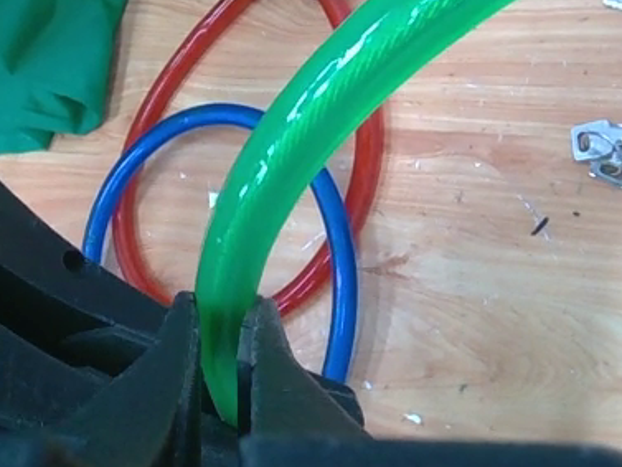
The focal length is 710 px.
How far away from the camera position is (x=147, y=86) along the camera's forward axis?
449 mm

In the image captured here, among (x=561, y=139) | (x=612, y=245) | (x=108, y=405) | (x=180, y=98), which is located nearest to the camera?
(x=108, y=405)

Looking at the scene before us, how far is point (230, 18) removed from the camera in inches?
16.72

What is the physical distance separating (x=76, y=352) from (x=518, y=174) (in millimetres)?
230

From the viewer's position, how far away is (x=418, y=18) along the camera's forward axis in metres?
0.10

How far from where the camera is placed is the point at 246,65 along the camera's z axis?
16.34 inches

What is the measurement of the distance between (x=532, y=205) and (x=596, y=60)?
71mm

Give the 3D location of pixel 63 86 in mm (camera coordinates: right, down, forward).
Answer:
(-156, -93, 436)

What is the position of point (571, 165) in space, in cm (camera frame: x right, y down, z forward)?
(11.3, -3.0, 31.7)

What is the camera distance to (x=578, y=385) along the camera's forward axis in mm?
294

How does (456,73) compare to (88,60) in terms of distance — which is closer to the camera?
(456,73)

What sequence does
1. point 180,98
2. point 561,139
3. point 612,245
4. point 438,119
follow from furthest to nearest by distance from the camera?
point 180,98 → point 438,119 → point 561,139 → point 612,245

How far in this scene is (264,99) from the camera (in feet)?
1.32

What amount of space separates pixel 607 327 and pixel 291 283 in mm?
148

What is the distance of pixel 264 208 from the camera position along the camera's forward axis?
11.7 centimetres

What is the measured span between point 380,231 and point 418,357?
0.208 ft

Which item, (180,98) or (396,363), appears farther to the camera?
(180,98)

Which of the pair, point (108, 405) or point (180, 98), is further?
point (180, 98)

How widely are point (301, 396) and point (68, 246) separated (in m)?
0.09

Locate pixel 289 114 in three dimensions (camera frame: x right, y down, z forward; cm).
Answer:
(-0.3, -1.8, 10.8)

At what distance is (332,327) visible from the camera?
1.083 ft

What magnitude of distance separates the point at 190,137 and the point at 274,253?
0.10m

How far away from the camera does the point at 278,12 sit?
41.5 cm
